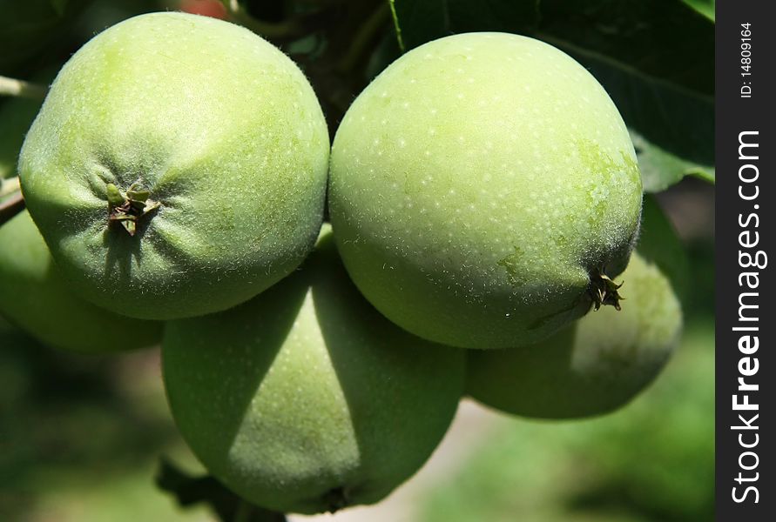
Before the grasp: does the unripe green apple at (483, 190) fit within a 3 cm grip aperture?
[A] Yes [B] No
-> B
Estimate the camera's range to the unripe green apple at (483, 190).
[A] 98.1 cm [B] 193.4 cm [C] 25.2 cm [D] 49.8 cm
-> C
Any idea how far the dried calyx remnant at (129, 205) is from the unripe green apple at (483, 190)?
[A] 3.3 cm [B] 0.9 cm [C] 6.5 cm [D] 1.7 cm
-> C
